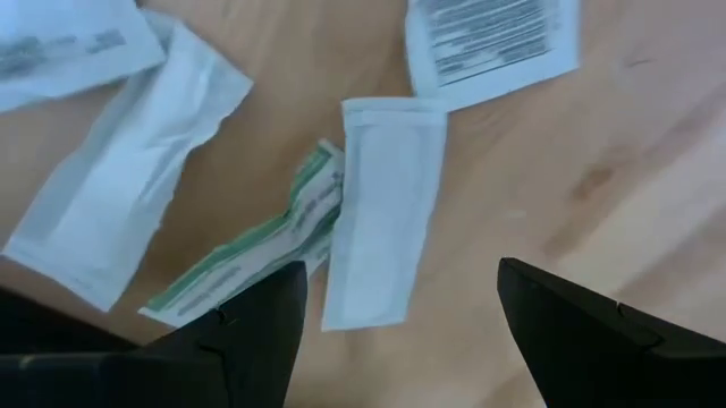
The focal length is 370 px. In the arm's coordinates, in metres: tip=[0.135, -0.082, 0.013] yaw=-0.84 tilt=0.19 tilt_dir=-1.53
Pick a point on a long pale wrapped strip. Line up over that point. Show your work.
Long pale wrapped strip: at (380, 228)
Going straight down, the gripper lands at: (388, 241)
Error right in the image: about -0.003 m
Error up in the image: about 0.005 m
Image right, in the arm's axes = (cos(yaw), sin(yaw)) = (cos(-0.84), sin(-0.84)) = (0.667, -0.745)
Image up, in the arm's axes = (-sin(yaw), cos(yaw)) = (0.745, 0.667)
Move = error right * image right + error up * image up = -0.003 * (0.667, -0.745) + 0.005 * (0.745, 0.667) = (0.002, 0.006) m
Target = tip + move = (0.135, -0.082) + (0.002, 0.006) = (0.137, -0.076) m
Length of the move = sqrt(0.002^2 + 0.006^2) = 0.006 m
Lined up to begin with (within 0.02 m)? 0.006 < 0.02, so yes
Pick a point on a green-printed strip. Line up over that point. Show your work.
Green-printed strip: at (251, 255)
Going straight down, the gripper lands at: (388, 241)
Error right in the image: about -0.047 m
Error up in the image: about -0.003 m
Image right, in the arm's axes = (cos(yaw), sin(yaw)) = (cos(-0.84), sin(-0.84)) = (0.667, -0.745)
Image up, in the arm's axes = (-sin(yaw), cos(yaw)) = (0.745, 0.667)
Move = error right * image right + error up * image up = -0.047 * (0.667, -0.745) + (-0.003) * (0.745, 0.667) = (-0.034, 0.033) m
Target = tip + move = (0.135, -0.082) + (-0.034, 0.033) = (0.101, -0.049) m
Length of the move = sqrt((-0.034)^2 + 0.033^2) = 0.047 m
Lined up to begin with (within 0.02 m)? 0.047 >= 0.02, so no
